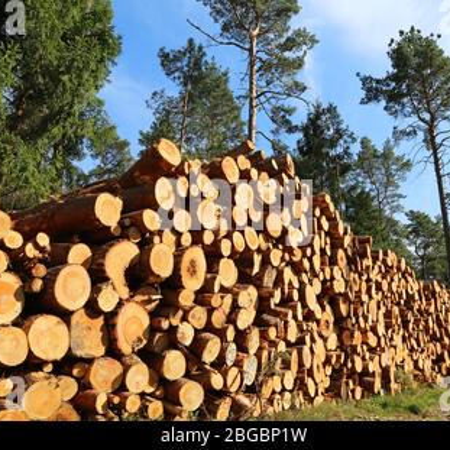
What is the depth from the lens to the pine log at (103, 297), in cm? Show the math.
Edge pixels: (105, 281), (105, 313)
Real size across the line of sight ≈ 28.2 cm
Size in pixels = 313 − 281 = 32 px
Focal length ≈ 510 px
Distance = focal length × real size ÷ size in pixels = 510 × 28.2 ÷ 32 = 449.4 cm
